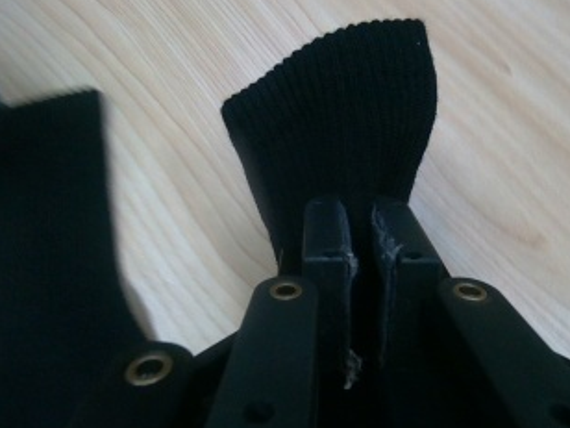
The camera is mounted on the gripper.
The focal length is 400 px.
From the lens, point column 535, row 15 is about 21.7 cm away.
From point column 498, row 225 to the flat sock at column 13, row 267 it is 20.2 cm.
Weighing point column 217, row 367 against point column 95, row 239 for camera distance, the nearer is point column 217, row 367.
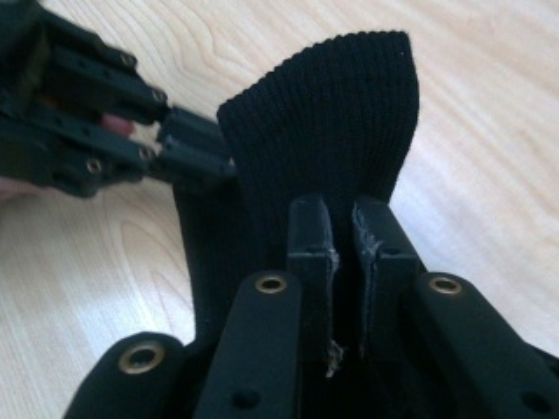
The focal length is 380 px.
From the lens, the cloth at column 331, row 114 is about 10.0 cm away.
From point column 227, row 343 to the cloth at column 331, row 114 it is 6.5 cm.
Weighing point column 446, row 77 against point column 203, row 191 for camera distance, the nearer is point column 203, row 191.
